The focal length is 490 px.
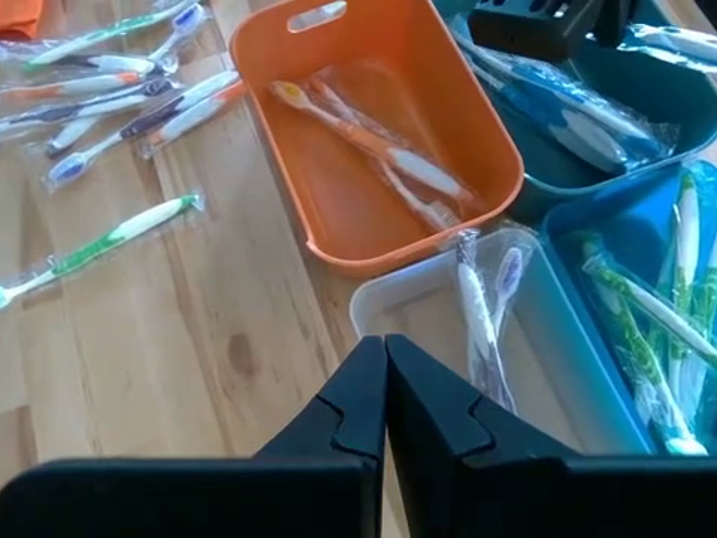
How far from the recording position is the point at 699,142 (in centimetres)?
31.5

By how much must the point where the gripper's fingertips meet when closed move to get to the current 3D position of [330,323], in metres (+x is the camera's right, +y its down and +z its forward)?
(-0.028, 0.021, 0.248)

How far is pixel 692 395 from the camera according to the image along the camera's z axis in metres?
0.315

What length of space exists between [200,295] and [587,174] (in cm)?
31.2

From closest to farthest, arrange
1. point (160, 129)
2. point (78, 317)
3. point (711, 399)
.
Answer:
1. point (711, 399)
2. point (78, 317)
3. point (160, 129)

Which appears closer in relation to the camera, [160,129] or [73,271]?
[73,271]

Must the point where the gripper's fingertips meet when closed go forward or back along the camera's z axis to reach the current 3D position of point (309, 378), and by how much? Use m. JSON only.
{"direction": "forward", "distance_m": 0.236}

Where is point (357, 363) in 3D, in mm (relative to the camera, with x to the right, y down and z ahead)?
(0, 17, 88)

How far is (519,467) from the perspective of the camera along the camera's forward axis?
4.4 centimetres

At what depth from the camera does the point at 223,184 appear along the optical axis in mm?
388

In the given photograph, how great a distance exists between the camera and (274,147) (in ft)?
1.119

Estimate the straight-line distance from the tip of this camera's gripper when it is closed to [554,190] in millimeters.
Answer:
231

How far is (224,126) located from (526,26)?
25.9 cm

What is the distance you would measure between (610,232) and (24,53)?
50.9 centimetres

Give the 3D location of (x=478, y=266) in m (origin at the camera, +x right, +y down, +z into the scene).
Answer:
(0.073, -0.001, 0.299)

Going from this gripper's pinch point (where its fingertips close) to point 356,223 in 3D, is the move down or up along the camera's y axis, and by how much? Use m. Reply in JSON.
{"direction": "up", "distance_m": 0.053}

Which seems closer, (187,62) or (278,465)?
(278,465)

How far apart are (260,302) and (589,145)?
0.270 meters

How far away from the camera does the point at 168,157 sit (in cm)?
39.5

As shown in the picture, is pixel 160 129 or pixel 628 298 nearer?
pixel 628 298

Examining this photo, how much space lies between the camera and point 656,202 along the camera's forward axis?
36.4 cm

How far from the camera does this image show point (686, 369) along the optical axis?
1.033ft

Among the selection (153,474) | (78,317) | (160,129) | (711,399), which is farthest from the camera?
(160,129)

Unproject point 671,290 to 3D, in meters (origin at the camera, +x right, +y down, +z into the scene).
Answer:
(0.202, 0.014, 0.318)

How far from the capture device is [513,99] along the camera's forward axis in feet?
1.305

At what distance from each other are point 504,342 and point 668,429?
10.8 centimetres

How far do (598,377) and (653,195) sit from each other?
0.152 metres
